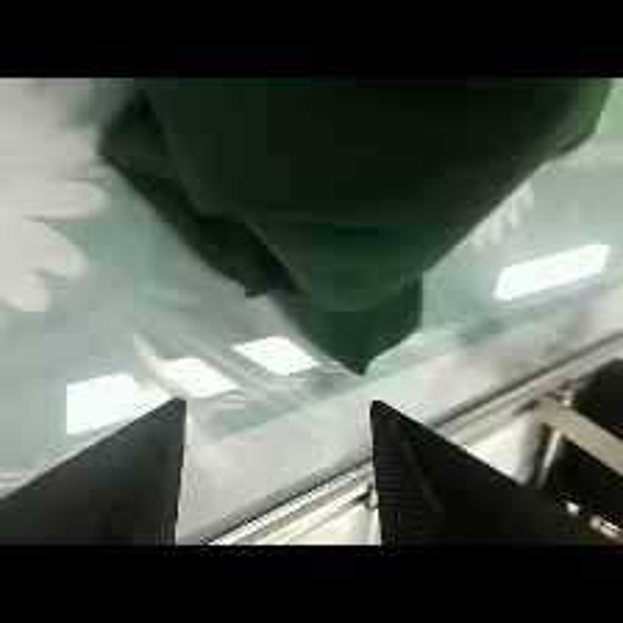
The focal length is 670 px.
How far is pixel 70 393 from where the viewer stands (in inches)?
10.11

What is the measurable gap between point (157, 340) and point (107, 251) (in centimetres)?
4.6

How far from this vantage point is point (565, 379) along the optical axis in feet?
1.909

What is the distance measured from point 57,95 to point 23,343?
0.086 m

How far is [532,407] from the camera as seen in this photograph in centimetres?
55.2

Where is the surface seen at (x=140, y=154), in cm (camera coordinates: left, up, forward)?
(5.4, 6.1, 24.3)

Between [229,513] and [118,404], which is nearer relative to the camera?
[118,404]

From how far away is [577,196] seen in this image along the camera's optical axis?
50.5cm

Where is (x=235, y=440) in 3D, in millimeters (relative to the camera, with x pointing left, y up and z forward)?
(27, -58, 329)

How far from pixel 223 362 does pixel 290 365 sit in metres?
0.045

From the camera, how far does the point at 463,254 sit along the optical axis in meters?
0.421

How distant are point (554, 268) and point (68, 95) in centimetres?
40.9

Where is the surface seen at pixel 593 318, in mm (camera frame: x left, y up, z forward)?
(-278, 3, 610)

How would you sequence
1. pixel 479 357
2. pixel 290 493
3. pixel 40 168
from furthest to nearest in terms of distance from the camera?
pixel 479 357 > pixel 290 493 > pixel 40 168

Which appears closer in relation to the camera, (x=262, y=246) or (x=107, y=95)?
(x=107, y=95)

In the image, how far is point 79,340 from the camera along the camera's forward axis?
0.253 metres

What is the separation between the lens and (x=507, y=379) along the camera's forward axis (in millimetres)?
524

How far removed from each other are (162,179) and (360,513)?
0.886 ft

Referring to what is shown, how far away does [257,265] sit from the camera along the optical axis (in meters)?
0.302

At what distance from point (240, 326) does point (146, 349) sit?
5.0 centimetres

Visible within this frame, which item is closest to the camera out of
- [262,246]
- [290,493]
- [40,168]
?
[40,168]

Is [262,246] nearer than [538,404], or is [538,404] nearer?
[262,246]

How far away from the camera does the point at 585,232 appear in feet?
1.758
